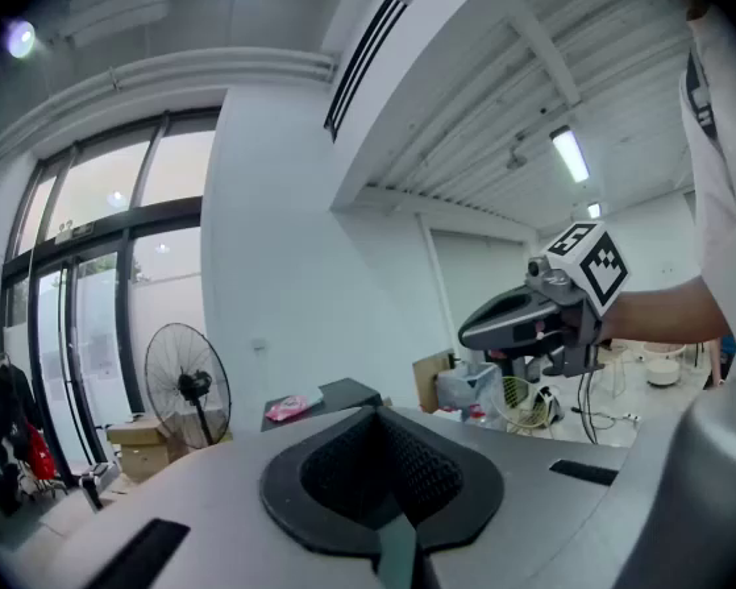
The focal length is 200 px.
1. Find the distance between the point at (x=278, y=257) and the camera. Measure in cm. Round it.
around 161 centimetres
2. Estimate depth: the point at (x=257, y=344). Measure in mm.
around 1389 millimetres
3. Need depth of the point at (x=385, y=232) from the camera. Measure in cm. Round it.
around 218 centimetres
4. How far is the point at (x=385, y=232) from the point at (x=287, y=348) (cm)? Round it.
around 156 centimetres
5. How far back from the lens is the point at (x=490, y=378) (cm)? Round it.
around 164 centimetres
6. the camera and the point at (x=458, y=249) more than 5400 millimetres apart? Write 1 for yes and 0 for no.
0
